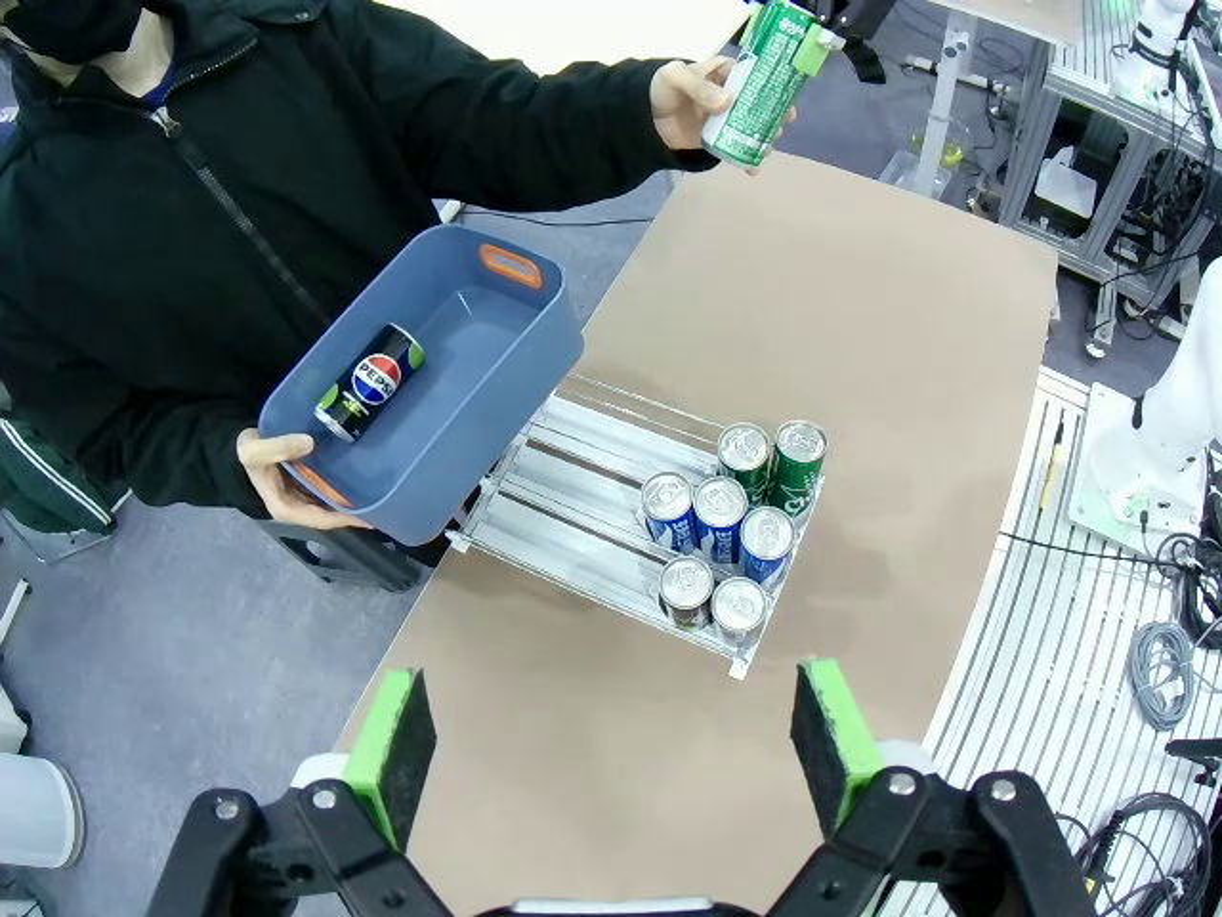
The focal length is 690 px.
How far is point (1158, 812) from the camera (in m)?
0.63
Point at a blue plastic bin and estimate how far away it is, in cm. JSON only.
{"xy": [489, 316], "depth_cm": 69.3}
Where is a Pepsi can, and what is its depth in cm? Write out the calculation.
Location: (392, 358)
Edges: (330, 428), (410, 335)
Apparent span = sqrt((410 - 330)**2 + (428 - 335)**2) = 123 px
True span ~ 11.8 cm
Distance = focal length * true span / apparent span = 690 * 11.8 / 123 = 66.2 cm
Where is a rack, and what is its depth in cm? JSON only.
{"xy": [558, 507], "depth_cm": 82.0}
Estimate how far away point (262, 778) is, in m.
1.59
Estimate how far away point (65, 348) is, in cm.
50.4
